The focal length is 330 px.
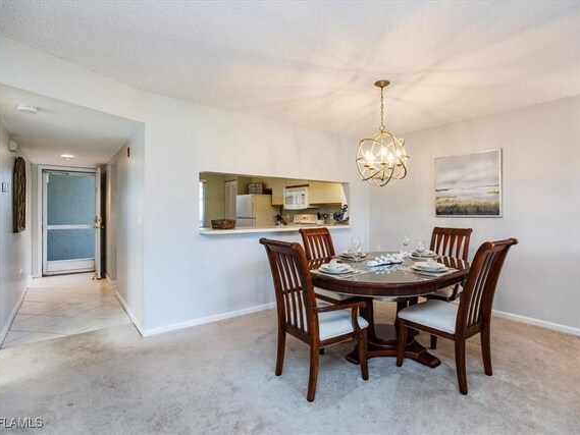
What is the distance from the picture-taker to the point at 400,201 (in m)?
4.67

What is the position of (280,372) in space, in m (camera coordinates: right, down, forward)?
(-0.07, 1.12, 2.37)

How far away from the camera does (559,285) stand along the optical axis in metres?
3.23

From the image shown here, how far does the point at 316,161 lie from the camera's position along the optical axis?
4.44 m

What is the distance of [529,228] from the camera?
3446 mm

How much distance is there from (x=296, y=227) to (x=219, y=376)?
7.27 feet

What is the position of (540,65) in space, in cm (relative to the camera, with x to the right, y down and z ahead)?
(195, -118, 250)

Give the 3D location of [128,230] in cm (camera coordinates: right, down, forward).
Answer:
(-185, 15, 381)

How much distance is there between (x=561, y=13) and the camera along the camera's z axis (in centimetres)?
184

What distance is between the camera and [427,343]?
289cm

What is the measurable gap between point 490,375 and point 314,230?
1.92m

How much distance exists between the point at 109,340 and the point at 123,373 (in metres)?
0.76

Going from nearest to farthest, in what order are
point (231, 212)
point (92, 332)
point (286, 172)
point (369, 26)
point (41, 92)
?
point (369, 26) < point (41, 92) < point (92, 332) < point (286, 172) < point (231, 212)

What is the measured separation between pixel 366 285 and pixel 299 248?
0.51 metres

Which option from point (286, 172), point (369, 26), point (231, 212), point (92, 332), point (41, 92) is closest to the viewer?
point (369, 26)

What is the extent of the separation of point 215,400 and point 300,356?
0.81 meters

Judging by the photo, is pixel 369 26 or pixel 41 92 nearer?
pixel 369 26

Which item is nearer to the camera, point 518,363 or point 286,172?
point 518,363

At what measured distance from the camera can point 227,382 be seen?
2.30m

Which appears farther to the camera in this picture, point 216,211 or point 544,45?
point 216,211

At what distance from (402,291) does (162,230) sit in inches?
91.0

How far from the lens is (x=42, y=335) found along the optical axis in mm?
3192

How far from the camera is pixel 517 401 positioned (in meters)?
2.00
